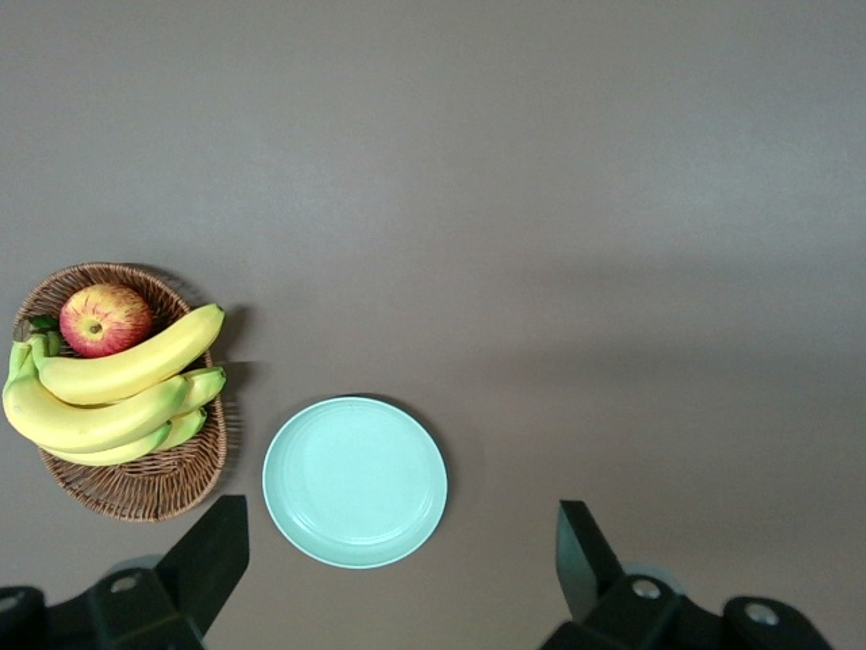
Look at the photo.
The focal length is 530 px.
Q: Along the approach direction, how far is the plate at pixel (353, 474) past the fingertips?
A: Roughly 408 millimetres
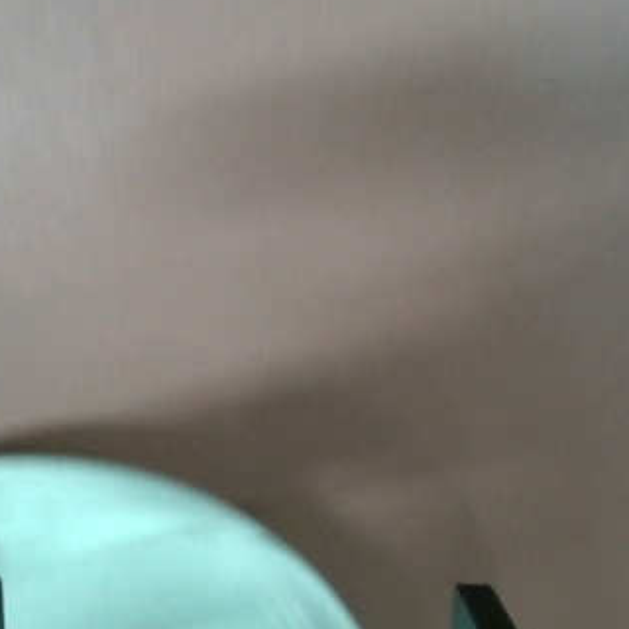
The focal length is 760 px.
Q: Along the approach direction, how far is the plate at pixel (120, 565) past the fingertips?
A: Roughly 68 millimetres
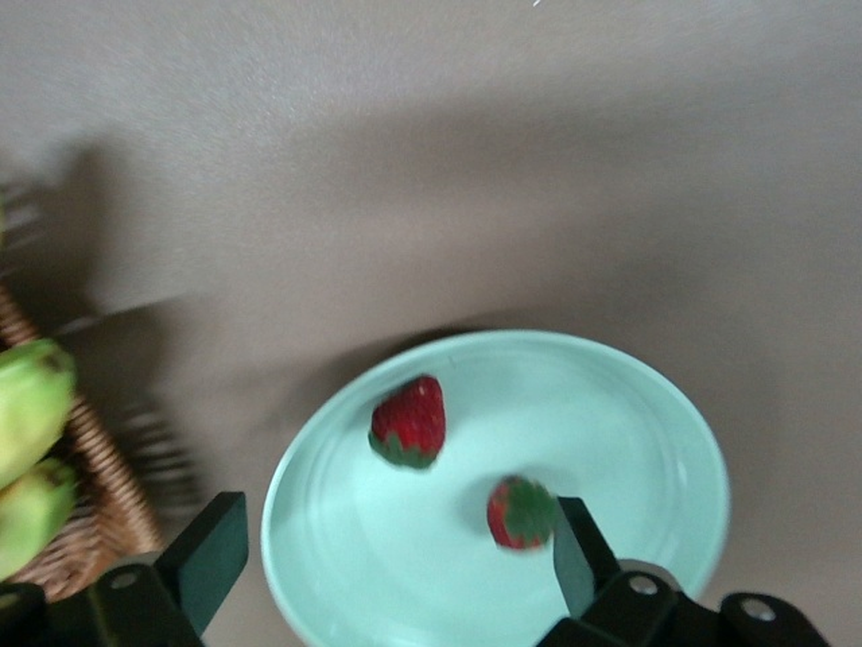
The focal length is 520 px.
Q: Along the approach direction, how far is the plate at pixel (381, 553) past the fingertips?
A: Roughly 84 millimetres
